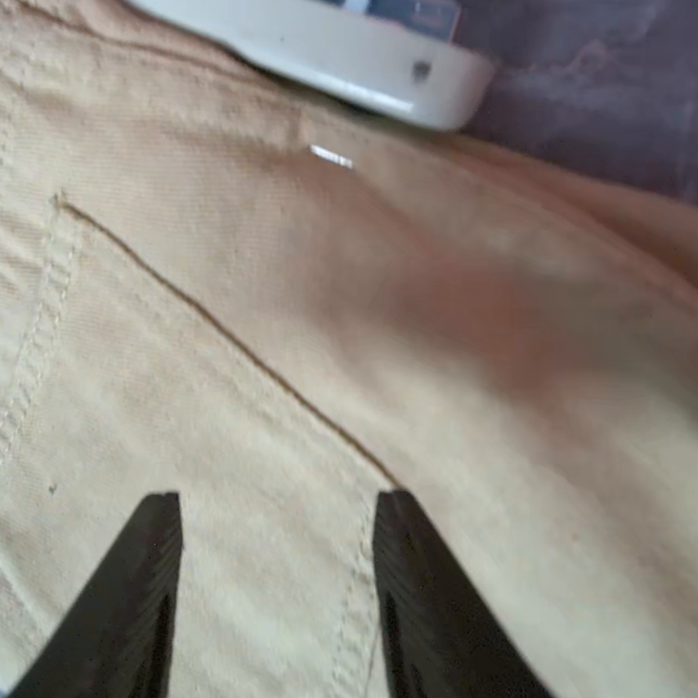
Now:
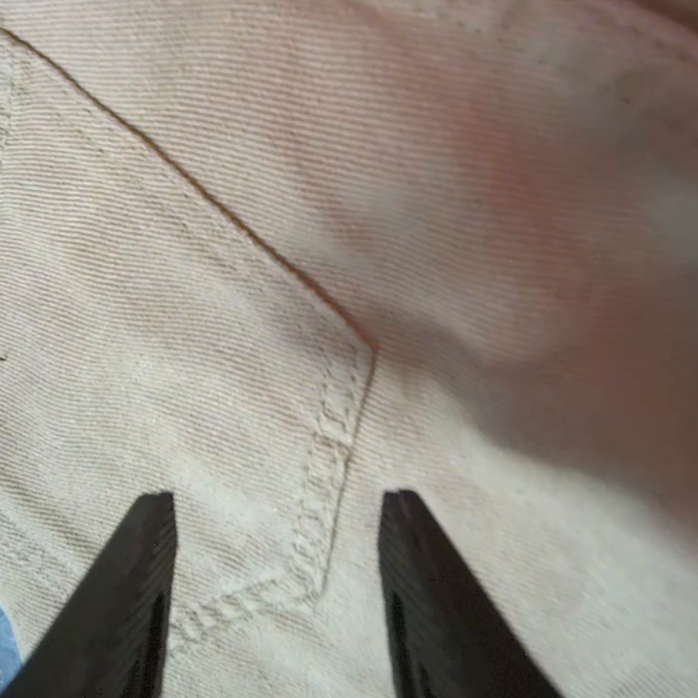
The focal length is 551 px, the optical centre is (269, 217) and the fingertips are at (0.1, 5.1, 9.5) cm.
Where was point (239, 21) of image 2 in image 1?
[288, 217]
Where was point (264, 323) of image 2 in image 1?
[306, 470]
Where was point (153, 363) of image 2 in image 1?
[199, 502]
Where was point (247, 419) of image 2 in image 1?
[290, 555]
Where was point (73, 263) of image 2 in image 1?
[125, 411]
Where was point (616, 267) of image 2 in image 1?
[620, 453]
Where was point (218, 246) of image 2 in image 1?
[266, 404]
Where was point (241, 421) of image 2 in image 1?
[284, 557]
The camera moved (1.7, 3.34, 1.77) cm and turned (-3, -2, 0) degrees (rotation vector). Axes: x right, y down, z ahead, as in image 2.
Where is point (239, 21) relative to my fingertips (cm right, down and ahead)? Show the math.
Match in image 1: (288, 217)
Lens distortion: small
Corrected for the turn = (288, 217) rotated by (3, 2, 0) degrees = (307, 188)
Parallax in y = 188 - 21 = 167 px
Pixels from centre = 188 - 217 = -29 px
Depth = (focal length * move down - pixels from centre * move ahead) / parallax = (551 * 3.34 - (-29) * 1.77) / 167 = (1840.34 - (-51.33)) / 167 = 1891.67 / 167 = 11.3 cm
Right of the camera ≈ -0.6 cm
Down from the camera ≈ -3.7 cm
From the fingertips = (right, down, depth) - fingertips = (-0.6, -3.7, 11.3) - (0.1, 5.1, 9.5) = (-0.7, -8.8, 1.8) cm
Between the fingers? no
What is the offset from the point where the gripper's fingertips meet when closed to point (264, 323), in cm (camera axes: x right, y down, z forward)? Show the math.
Match in image 1: (306, 470)
Lens distortion: small, but non-square pixels can throw off triangulation
Depth by eye ≈ 12.8 cm
Right of the camera ≈ -0.1 cm
Down from the camera ≈ 2.3 cm
From the fingertips = (right, down, depth) - fingertips = (-0.1, 2.3, 12.8) - (0.1, 5.1, 9.5) = (-0.2, -2.8, 3.3) cm
Between the fingers? no
